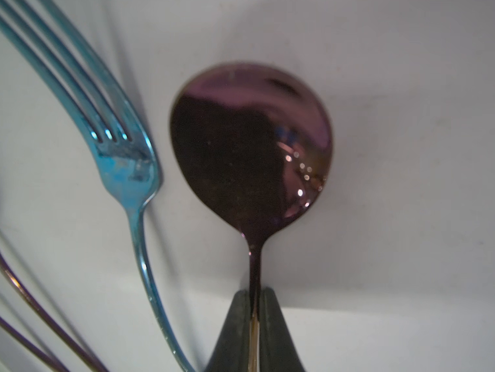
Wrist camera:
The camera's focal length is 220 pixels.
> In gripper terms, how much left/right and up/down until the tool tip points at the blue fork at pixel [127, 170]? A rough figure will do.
4 centimetres to the left and 6 centimetres up.
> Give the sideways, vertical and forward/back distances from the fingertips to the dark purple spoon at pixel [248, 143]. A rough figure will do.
0 centimetres to the left, 7 centimetres up and 1 centimetre back.
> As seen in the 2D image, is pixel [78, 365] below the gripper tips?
Yes.
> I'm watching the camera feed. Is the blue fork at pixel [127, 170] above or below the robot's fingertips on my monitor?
In the shot, the blue fork at pixel [127, 170] is above the robot's fingertips.
